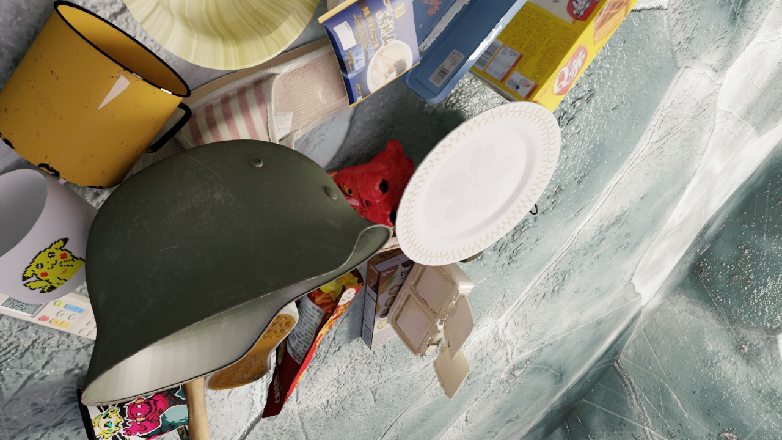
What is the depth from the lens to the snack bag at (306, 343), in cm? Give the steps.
Edge pixels: (357, 270), (261, 416)
True span parallel to the image plane ~ 22.4 cm
Span in the image = sqrt((357 - 261)**2 + (416 - 270)**2) = 175 px
Focal length ~ 560 px
Depth = focal length * true span / span in the image = 560 * 22.4 / 175 = 71.7 cm
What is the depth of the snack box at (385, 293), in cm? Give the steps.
Edge pixels: (396, 248), (371, 350)
True span parallel to the image plane ~ 16.7 cm
Span in the image = sqrt((396 - 371)**2 + (350 - 248)**2) = 105 px
Depth = focal length * true span / span in the image = 560 * 16.7 / 105 = 89.1 cm
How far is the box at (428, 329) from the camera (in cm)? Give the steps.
Edge pixels: (450, 264), (450, 398)
True span parallel to the image plane ~ 19.0 cm
Span in the image = 398 - 264 = 134 px
Depth = focal length * true span / span in the image = 560 * 19.0 / 134 = 79.4 cm
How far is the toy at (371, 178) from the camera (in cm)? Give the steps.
Edge pixels: (351, 166), (392, 225)
True span parallel to the image plane ~ 8.9 cm
Span in the image = sqrt((392 - 351)**2 + (225 - 166)**2) = 72 px
Depth = focal length * true span / span in the image = 560 * 8.9 / 72 = 69.2 cm
